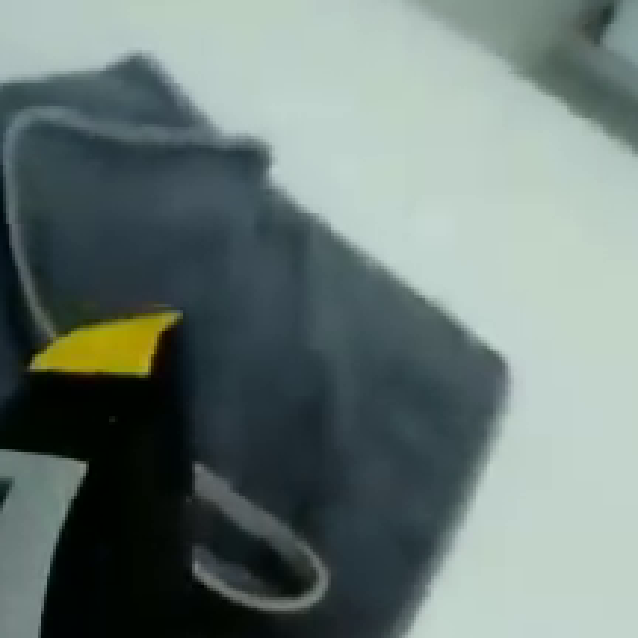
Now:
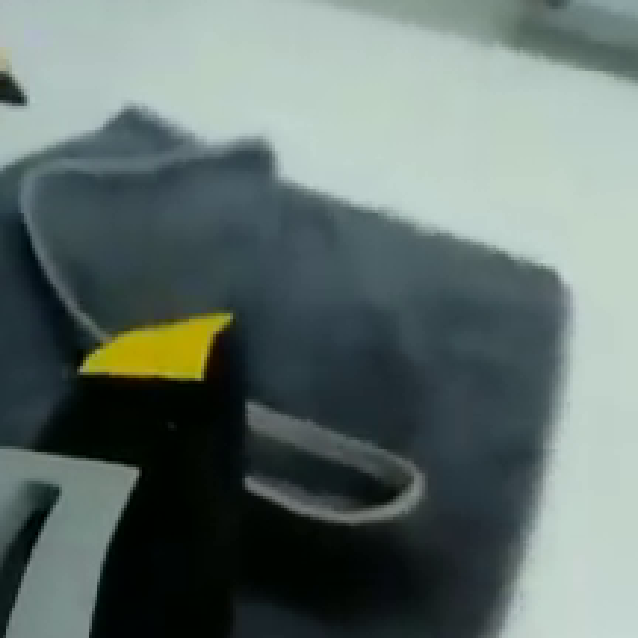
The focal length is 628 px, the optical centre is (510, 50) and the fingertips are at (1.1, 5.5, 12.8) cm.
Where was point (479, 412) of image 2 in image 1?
[390, 492]
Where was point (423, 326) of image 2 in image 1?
[362, 387]
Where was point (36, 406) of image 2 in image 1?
out of view
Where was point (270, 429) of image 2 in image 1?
[196, 478]
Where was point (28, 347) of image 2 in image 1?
out of view
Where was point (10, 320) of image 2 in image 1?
out of view
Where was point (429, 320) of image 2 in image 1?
[369, 382]
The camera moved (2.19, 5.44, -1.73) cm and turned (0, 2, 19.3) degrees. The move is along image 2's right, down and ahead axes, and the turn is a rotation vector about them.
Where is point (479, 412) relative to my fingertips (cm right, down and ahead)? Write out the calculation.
Same point in image 1: (390, 492)
Lens distortion: too large to triangulate
Estimated depth ≈ 26.5 cm
Right of the camera ≈ -1.5 cm
Down from the camera ≈ 17.3 cm
Offset = (right, down, depth) - fingertips = (-1.5, 17.3, 26.5) - (1.1, 5.5, 12.8) = (-2.6, 11.8, 13.7) cm
Between the fingers? no
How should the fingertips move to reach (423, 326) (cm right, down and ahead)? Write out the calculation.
Same point in image 1: (362, 387)
Lens distortion: too large to triangulate
Estimated depth ≈ 31.9 cm
Right of the camera ≈ -4.8 cm
Down from the camera ≈ 15.2 cm
Offset = (right, down, depth) - fingertips = (-4.8, 15.2, 31.9) - (1.1, 5.5, 12.8) = (-5.9, 9.7, 19.1) cm
Between the fingers? no
